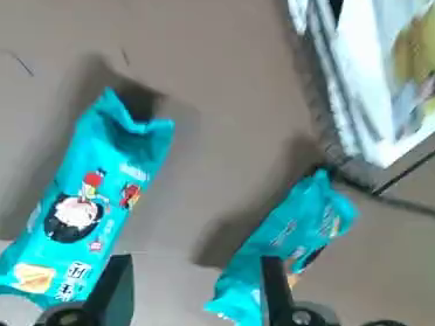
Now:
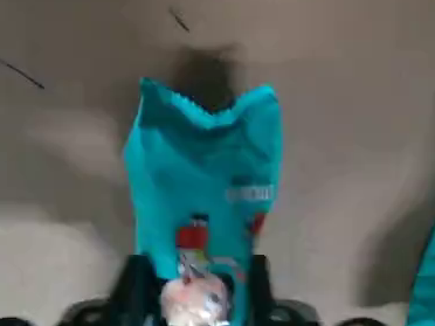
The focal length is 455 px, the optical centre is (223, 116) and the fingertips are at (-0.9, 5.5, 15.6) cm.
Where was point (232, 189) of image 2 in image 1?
[126, 166]
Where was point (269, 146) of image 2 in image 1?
[157, 153]
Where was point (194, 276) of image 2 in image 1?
[84, 200]
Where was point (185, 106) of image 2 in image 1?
[122, 111]
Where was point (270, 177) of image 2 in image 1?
[151, 169]
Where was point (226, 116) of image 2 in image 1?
[141, 128]
